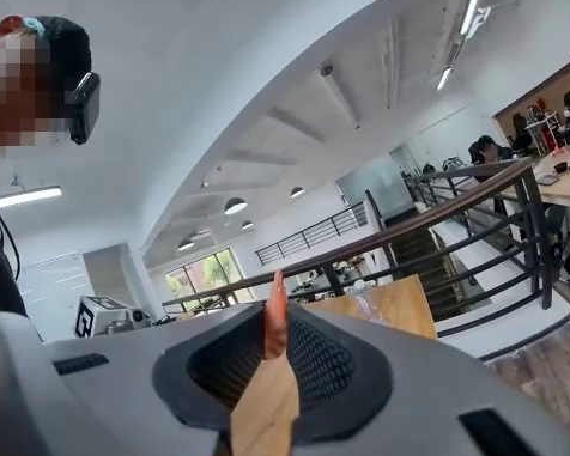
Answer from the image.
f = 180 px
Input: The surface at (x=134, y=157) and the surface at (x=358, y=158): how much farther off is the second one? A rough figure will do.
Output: ~11 ft.
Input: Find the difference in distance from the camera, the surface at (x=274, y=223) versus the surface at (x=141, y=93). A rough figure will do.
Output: ~19 ft.
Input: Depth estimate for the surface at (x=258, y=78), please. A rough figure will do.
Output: ~3 ft.
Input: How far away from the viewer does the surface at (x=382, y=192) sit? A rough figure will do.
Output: ~19 ft.
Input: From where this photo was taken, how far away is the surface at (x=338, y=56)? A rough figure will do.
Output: ~7 ft.
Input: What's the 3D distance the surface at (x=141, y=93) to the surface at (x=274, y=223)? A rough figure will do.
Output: ~20 ft.
